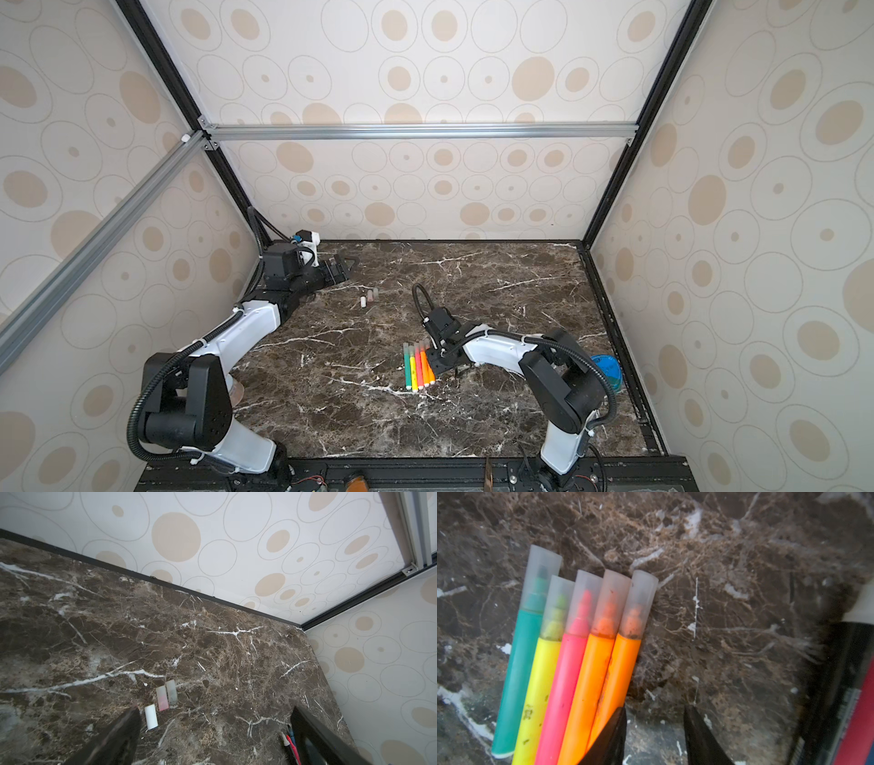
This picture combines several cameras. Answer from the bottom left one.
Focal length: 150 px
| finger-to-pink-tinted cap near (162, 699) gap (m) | 0.196 |
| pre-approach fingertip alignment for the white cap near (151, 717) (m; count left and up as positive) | [0.100, -0.132] |
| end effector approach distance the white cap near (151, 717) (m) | 0.091 |
